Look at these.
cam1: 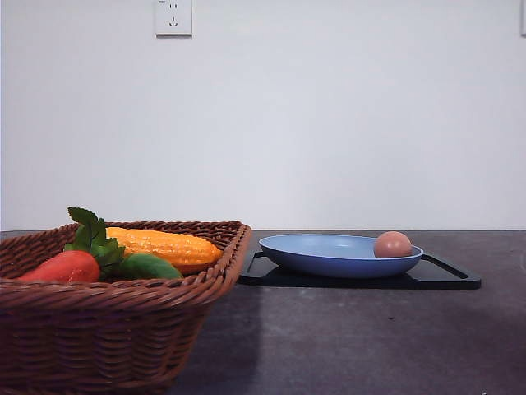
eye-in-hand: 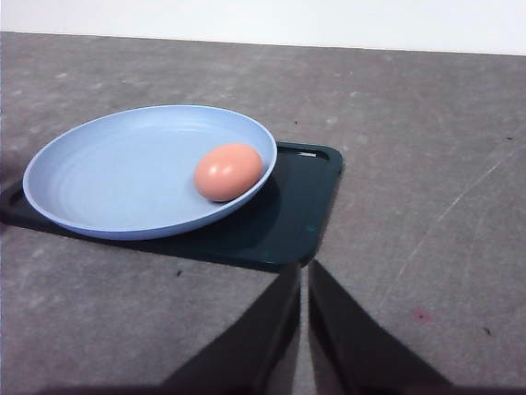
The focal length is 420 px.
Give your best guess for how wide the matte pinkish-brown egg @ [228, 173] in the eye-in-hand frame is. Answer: About 55 mm.
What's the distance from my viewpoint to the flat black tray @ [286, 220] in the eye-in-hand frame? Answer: 320 mm.
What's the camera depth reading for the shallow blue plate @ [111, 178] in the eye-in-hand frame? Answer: I'd say 360 mm.
